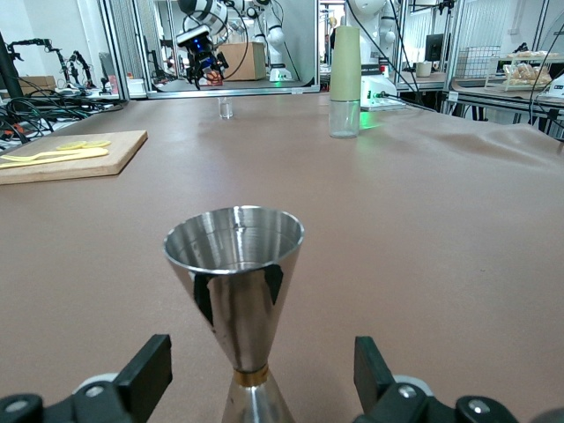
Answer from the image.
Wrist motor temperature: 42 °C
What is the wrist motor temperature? The wrist motor temperature is 42 °C.
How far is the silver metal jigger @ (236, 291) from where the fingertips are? 0.075 metres.
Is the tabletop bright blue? No, the tabletop is brown.
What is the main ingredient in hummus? Chickpeas
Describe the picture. A shiny metal double-cone cup stands on a brown table between two dark gripper fingers, with a wooden board, a green-topped bottle and white robot arms farther back.
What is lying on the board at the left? Yellow utensils
